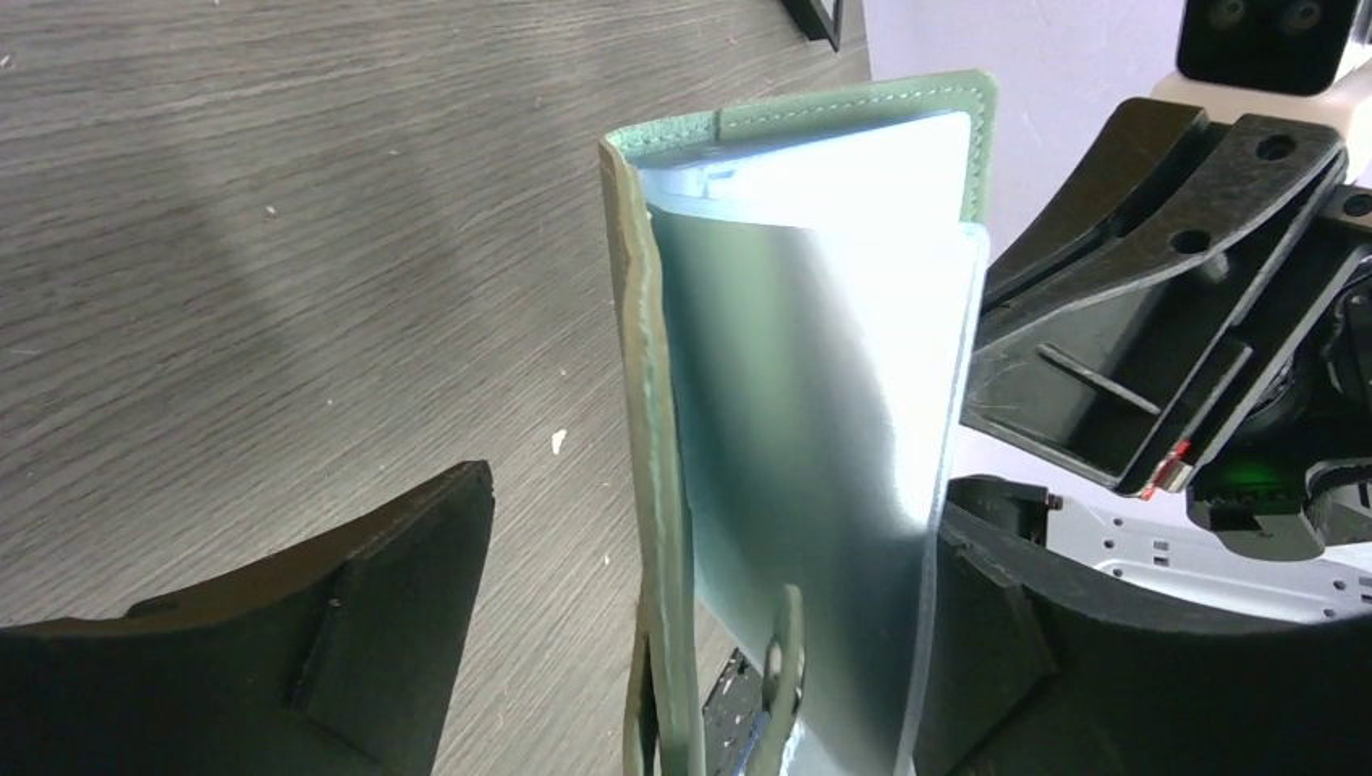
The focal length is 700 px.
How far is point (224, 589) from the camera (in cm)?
8.0
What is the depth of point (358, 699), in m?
0.089
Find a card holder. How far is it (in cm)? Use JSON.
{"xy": [798, 254], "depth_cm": 8.4}
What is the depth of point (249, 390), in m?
0.177
